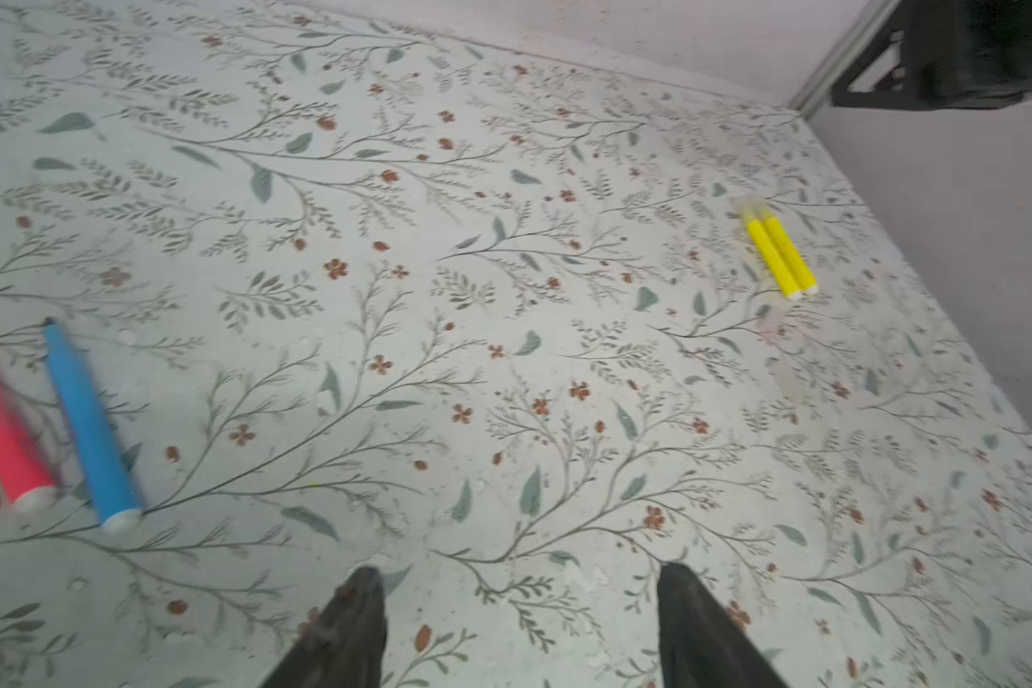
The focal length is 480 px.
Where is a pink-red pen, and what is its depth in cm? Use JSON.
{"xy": [0, 432], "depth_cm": 22.8}
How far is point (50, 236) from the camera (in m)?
0.296
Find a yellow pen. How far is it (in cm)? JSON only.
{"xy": [796, 264], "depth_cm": 52.9}
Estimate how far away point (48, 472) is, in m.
0.232
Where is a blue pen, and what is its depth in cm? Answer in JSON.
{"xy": [100, 455], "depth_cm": 23.7}
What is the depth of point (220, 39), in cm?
43.6
